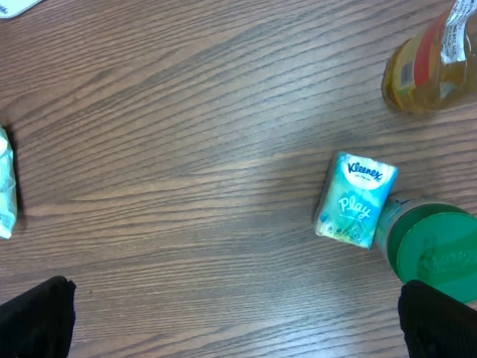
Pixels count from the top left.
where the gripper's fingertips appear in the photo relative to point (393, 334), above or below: above
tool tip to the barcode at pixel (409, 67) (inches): 7.9
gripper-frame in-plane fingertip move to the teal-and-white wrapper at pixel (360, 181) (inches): 3.7 to the right; 1.7 down
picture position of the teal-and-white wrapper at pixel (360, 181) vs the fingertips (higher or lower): higher
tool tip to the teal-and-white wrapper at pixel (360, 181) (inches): 7.8
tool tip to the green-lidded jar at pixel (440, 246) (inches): 7.0
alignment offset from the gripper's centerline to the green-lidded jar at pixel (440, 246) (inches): 5.1 to the right; 2.4 down
